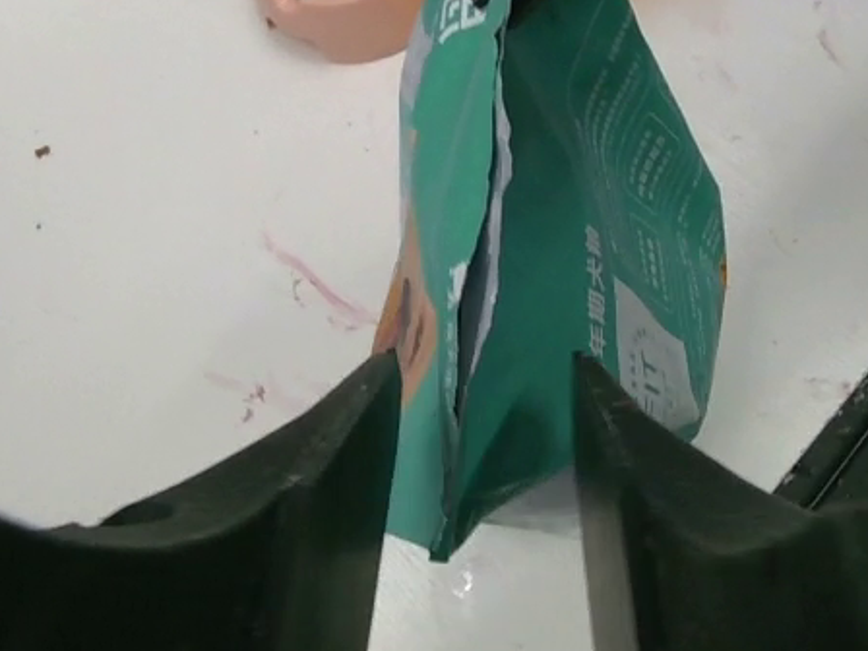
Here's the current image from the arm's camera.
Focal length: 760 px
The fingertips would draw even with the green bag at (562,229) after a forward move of 4.9 cm.
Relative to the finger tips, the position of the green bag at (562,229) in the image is higher.
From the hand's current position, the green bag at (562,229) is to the right.
